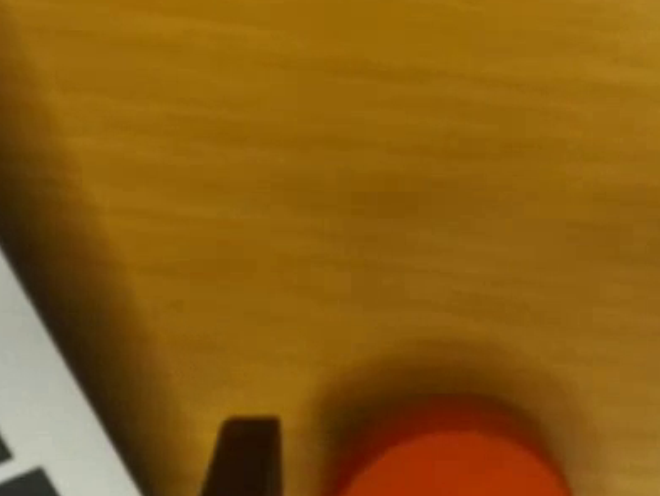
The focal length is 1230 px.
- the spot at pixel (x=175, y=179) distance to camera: 6.5 inches
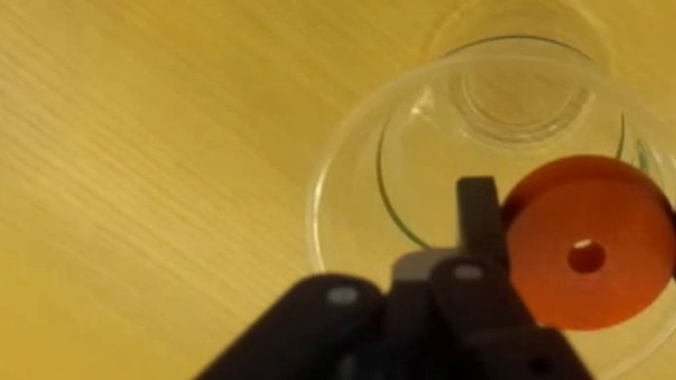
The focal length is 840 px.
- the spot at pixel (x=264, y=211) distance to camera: 13.4 inches
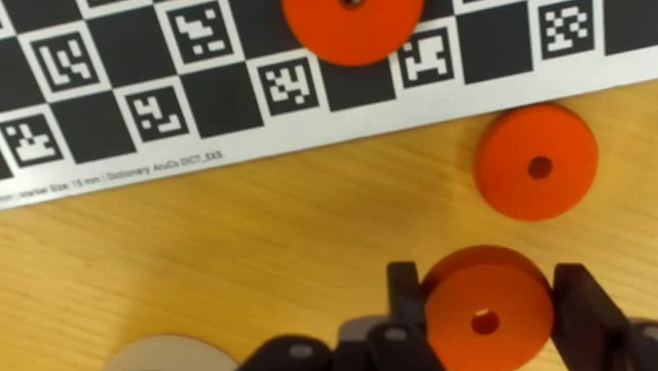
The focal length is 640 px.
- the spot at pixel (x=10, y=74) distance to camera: 7.6 inches
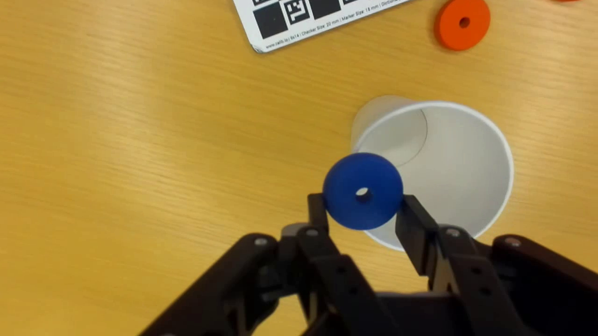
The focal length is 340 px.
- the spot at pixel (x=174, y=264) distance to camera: 13.3 inches
